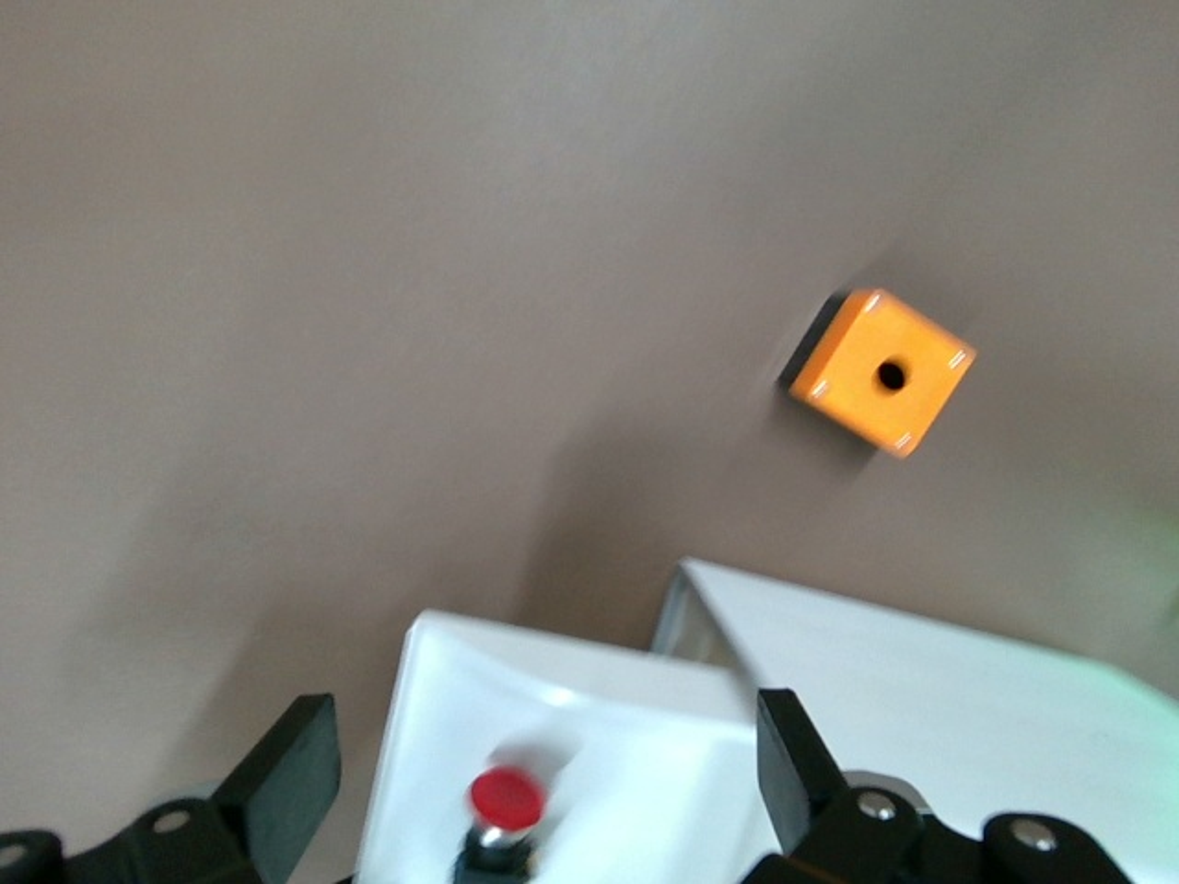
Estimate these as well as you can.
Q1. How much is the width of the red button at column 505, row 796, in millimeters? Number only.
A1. 35

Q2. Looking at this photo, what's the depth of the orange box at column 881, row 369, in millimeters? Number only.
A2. 433

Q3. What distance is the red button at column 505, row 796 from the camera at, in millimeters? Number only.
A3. 340

